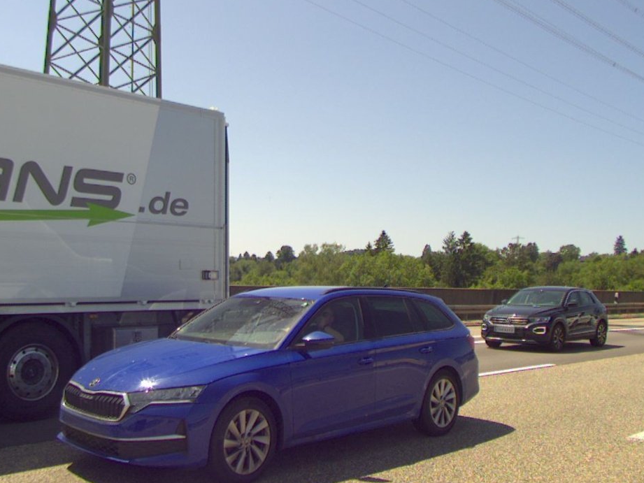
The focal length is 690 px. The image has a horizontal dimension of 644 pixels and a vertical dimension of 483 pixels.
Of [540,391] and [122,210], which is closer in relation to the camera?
[122,210]

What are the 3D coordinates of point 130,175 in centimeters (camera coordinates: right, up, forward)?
(-227, 75, 805)

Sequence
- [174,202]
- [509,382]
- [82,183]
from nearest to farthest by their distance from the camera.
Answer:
[82,183]
[174,202]
[509,382]

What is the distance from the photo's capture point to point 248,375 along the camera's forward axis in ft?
16.8

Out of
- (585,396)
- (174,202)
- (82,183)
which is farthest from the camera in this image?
(585,396)

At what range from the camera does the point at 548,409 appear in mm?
8710

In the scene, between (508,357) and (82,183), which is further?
(508,357)

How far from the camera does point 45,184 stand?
7.16m

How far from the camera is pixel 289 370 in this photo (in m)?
5.47

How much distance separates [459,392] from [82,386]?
12.7 feet

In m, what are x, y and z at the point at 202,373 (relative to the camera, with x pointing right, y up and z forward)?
(-0.88, -0.93, 4.95)

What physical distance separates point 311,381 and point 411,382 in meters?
1.40

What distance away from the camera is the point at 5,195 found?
6.85m

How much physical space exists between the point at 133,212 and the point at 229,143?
174cm

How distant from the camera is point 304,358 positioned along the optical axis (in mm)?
5554

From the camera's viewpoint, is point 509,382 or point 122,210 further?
point 509,382

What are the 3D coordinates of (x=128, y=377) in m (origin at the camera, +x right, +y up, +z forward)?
(-1.45, -0.97, 5.00)

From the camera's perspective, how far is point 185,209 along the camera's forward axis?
338 inches

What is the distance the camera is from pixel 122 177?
7955mm

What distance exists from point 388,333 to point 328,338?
1048 mm

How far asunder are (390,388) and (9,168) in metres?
4.36

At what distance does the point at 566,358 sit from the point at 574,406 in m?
6.34

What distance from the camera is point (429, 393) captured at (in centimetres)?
690
